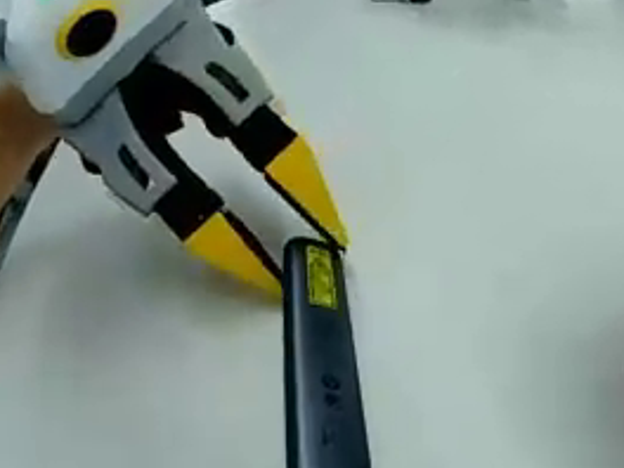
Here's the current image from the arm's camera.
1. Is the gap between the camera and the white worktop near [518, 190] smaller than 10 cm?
no
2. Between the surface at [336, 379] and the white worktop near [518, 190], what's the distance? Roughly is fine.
~13 cm
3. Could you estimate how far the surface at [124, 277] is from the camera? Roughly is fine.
~28 cm
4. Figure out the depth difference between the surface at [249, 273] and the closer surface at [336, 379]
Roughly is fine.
~5 cm
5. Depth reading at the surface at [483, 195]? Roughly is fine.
~23 cm
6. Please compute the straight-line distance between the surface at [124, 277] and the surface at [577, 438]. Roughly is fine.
~25 cm
